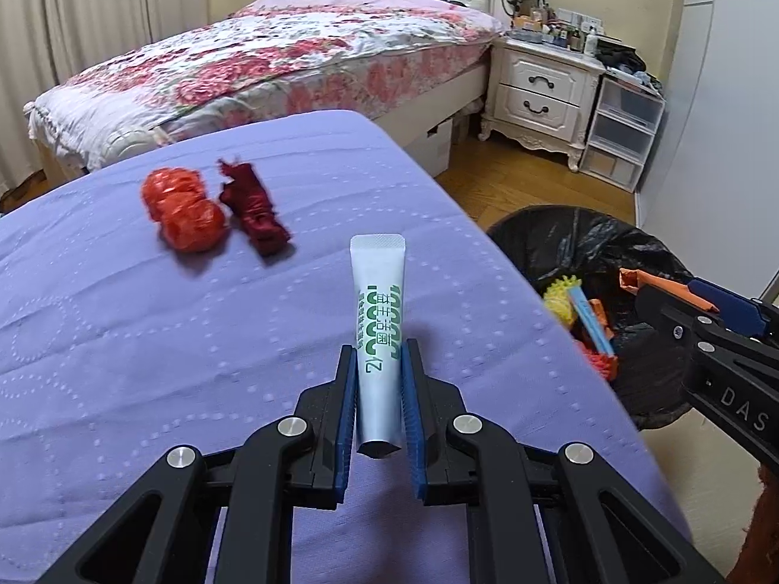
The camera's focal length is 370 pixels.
From where the camera stands, is the white tube or the white nightstand at (543,88) closer?

white tube

Give an estimate of the distance between the white tube at (378,256) and the white nightstand at (543,88). [meters]

1.665

What would you say the width of the white tube is? [meters]

0.015

